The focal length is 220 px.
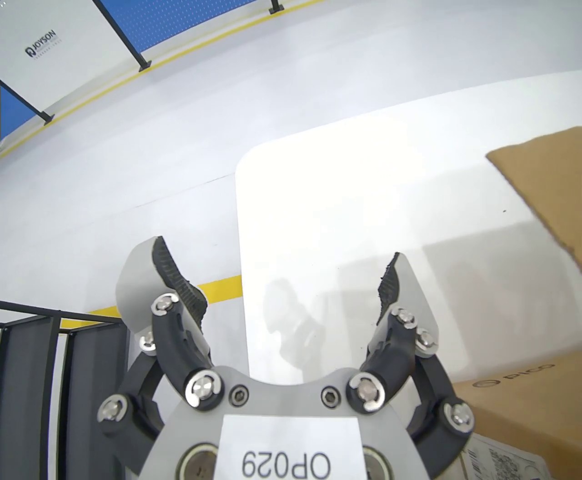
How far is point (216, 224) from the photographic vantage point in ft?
3.68

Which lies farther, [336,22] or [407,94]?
[336,22]

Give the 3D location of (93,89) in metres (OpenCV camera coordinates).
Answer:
(-1.930, -1.586, 2.055)

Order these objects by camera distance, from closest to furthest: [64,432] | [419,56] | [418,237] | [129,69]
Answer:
[418,237] → [64,432] → [419,56] → [129,69]

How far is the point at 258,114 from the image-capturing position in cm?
133.1

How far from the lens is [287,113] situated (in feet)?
4.18

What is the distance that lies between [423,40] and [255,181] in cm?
180.6

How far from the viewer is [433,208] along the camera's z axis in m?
0.23

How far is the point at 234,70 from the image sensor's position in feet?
5.16

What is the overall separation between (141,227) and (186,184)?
35.5 centimetres

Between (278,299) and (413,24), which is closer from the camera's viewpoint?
(278,299)

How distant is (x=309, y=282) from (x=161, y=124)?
6.030ft

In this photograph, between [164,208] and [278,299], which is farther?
[164,208]

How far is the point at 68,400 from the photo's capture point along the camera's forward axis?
36.49 inches

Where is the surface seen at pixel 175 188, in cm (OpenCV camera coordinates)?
(-63.3, -33.4, 127.8)

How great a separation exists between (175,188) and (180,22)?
1743 millimetres

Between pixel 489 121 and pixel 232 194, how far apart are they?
3.458 feet

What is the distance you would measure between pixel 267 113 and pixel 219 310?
1.16 metres

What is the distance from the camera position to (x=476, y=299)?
0.625 ft

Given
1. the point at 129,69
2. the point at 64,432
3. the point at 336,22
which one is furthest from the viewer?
the point at 129,69

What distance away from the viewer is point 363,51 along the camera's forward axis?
1.34 meters

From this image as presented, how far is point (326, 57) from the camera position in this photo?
1.39 metres

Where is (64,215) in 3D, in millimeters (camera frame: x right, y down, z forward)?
(-1545, -206, 1457)
